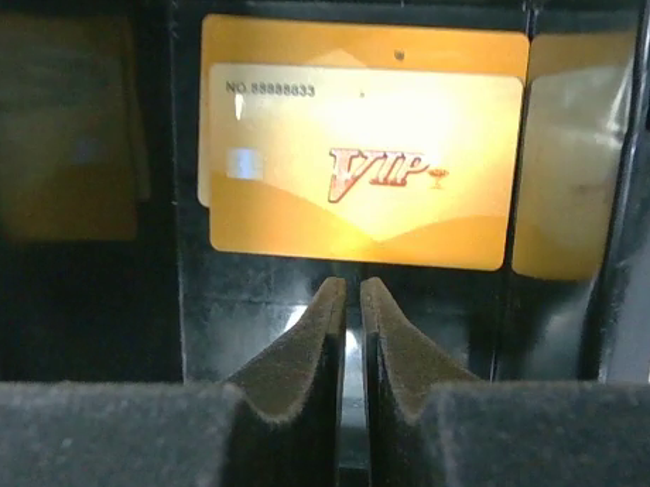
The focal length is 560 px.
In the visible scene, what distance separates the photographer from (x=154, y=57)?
0.149 meters

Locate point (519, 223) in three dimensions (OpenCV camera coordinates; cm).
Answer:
(5.2, -0.5, 14.7)

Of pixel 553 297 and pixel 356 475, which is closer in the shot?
pixel 553 297

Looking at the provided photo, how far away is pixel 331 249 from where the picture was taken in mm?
161

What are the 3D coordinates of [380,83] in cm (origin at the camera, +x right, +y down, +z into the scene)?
(1.5, -4.3, 14.8)

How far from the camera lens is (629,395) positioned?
33mm

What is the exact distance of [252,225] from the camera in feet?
0.531

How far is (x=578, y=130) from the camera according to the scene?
10.5cm

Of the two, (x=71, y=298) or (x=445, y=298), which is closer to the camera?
(x=71, y=298)

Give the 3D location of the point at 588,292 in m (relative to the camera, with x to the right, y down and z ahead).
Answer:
(0.048, 0.009, 0.099)

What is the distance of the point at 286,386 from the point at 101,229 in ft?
0.253

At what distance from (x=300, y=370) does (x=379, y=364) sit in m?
0.014

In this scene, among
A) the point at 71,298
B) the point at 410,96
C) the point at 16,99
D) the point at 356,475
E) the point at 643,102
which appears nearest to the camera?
the point at 643,102

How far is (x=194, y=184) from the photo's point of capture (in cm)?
16.4

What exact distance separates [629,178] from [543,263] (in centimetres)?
4.4

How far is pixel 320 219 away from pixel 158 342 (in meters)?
0.059

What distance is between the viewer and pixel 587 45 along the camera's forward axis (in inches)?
3.94

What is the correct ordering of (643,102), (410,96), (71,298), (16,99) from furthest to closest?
(410,96)
(71,298)
(16,99)
(643,102)

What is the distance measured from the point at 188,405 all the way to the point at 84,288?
10.7 cm

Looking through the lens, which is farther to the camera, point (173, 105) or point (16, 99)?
point (173, 105)

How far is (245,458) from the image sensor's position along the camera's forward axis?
0.040 m

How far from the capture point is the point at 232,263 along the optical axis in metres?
0.169

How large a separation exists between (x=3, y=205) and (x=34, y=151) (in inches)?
0.51
